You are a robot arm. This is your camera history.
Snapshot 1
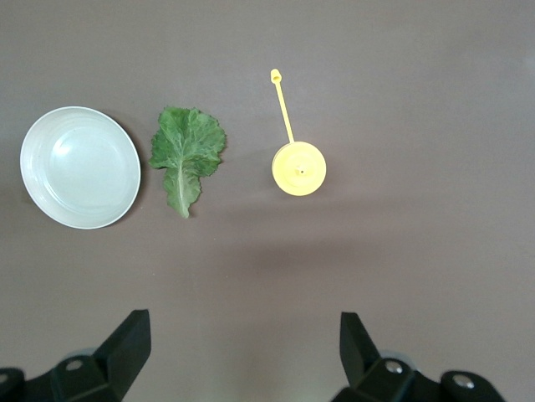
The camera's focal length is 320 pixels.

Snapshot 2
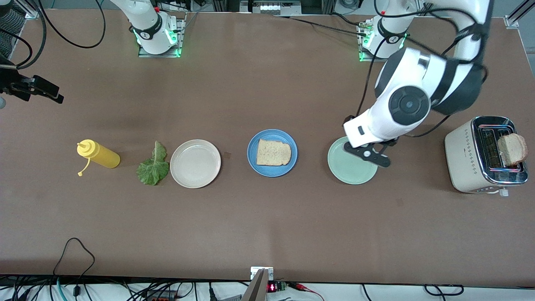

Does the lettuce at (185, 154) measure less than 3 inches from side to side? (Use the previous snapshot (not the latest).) no
